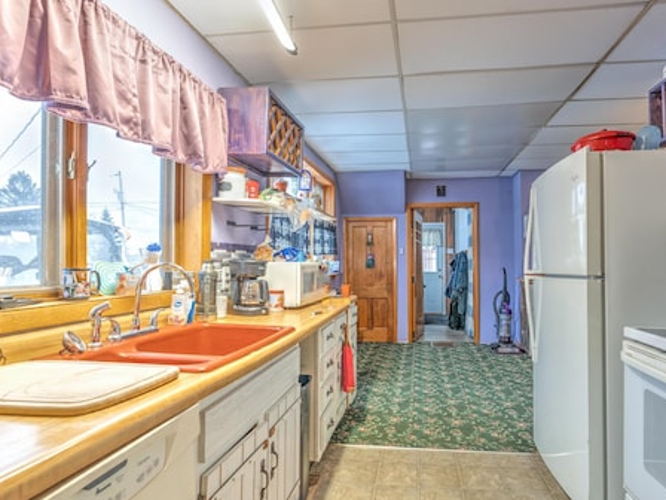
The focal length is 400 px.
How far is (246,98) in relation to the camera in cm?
259

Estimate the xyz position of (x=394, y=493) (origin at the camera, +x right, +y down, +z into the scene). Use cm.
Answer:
(33, 128, 205)

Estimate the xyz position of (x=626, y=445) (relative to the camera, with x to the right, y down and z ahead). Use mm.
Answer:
(1210, 805, 1522)

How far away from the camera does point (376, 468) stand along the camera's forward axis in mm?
2295

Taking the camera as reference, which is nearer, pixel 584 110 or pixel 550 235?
pixel 550 235

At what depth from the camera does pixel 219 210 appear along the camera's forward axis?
262 centimetres

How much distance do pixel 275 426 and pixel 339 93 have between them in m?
2.45

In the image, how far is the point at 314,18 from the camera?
7.20ft

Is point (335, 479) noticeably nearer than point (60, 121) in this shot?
No

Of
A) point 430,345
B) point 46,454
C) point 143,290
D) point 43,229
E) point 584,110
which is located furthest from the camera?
point 430,345

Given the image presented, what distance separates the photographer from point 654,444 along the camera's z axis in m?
1.35

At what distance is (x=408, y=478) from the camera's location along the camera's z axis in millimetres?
2177

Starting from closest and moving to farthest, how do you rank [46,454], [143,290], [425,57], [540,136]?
[46,454], [143,290], [425,57], [540,136]

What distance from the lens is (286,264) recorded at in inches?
106

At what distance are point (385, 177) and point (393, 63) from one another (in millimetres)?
3116

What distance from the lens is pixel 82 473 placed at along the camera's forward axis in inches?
27.6

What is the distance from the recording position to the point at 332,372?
2530 mm

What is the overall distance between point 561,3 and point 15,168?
2518 millimetres

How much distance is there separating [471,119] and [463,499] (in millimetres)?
2981

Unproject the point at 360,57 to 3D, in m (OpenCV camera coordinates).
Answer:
(0.19, -1.23, 2.56)

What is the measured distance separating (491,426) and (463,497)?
95 cm

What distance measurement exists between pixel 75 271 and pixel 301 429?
46.4 inches
